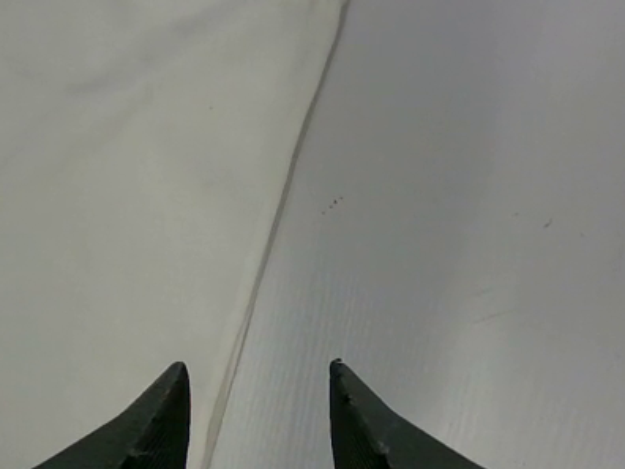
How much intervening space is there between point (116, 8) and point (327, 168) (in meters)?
0.147

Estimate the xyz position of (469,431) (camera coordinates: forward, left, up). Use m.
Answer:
(0.317, -0.081, -0.102)

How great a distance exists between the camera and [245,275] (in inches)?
13.07

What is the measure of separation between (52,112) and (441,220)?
0.223 metres

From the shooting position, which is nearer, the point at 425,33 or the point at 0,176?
the point at 425,33

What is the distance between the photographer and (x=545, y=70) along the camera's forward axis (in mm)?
312

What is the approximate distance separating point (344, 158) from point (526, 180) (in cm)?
9.0

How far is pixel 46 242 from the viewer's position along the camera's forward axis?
34.8 centimetres

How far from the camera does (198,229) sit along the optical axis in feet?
1.099

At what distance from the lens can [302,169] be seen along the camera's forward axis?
0.328 m

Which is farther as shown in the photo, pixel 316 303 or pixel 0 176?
pixel 0 176

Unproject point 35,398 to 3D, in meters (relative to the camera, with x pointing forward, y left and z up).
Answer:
(0.350, 0.166, -0.098)

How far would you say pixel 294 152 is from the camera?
32.8cm

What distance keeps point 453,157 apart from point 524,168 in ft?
0.112

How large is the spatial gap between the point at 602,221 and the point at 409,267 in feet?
0.307

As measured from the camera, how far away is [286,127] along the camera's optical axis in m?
0.329

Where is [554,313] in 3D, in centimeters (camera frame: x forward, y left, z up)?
(31.2, -11.9, -4.0)

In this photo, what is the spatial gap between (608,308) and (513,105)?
109 mm

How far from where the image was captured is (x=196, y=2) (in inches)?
13.16

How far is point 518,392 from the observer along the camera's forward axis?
31.4 centimetres
